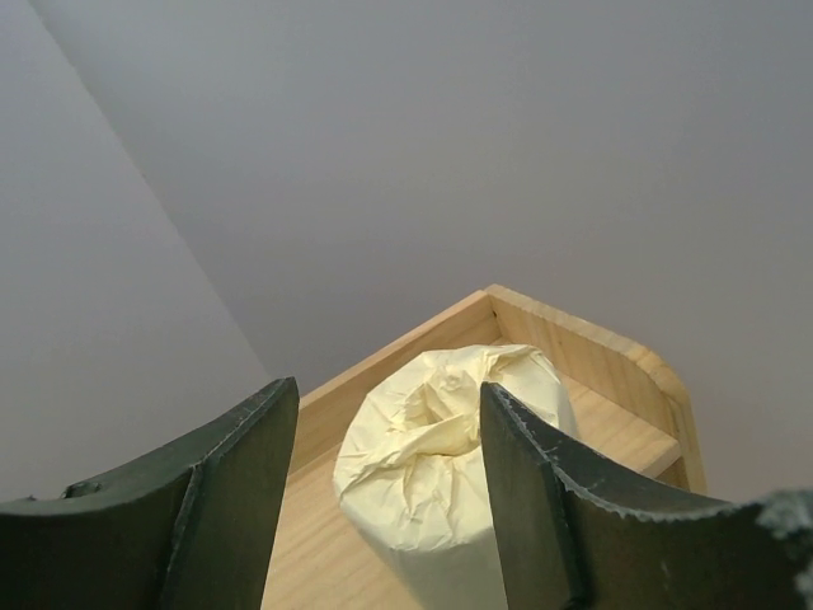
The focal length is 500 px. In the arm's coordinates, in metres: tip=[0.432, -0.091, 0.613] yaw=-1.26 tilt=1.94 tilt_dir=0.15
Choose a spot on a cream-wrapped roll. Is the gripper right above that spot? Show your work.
Cream-wrapped roll: at (410, 473)
Going straight down, the gripper lands at: (465, 547)
Gap right in the picture ≈ -0.015 m
Gap up in the picture ≈ 0.031 m
Picture right, in the arm's axes = (cos(yaw), sin(yaw)) = (cos(-1.26), sin(-1.26)) = (0.306, -0.952)
Picture up, in the arm's axes = (-sin(yaw), cos(yaw)) = (0.952, 0.306)
Move = gap right × picture right + gap up × picture up = -0.015 × (0.306, -0.952) + 0.031 × (0.952, 0.306) = (0.025, 0.024) m
Goal = tip + move = (0.432, -0.091) + (0.025, 0.024) = (0.457, -0.067) m
Distance to move = √(0.025² + 0.024²) = 0.035 m
Lined up (within 0.02 m)? 0.035 ≥ 0.02, so no
